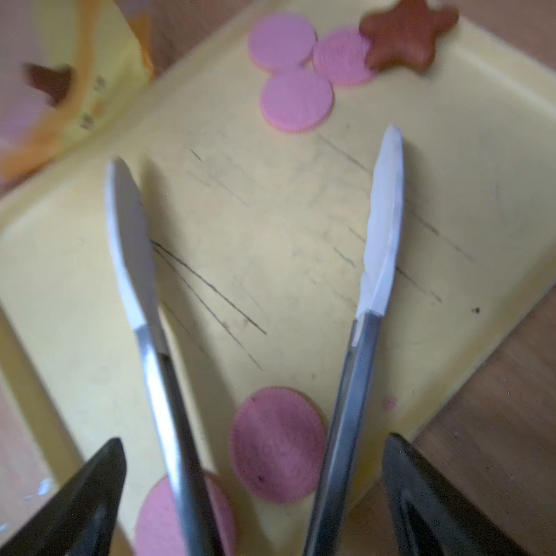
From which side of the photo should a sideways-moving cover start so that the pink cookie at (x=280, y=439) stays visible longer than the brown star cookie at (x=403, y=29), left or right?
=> Right.
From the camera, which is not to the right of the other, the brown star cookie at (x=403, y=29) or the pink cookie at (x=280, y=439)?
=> The pink cookie.
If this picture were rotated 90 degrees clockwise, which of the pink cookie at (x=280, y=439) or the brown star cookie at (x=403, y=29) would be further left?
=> The pink cookie.
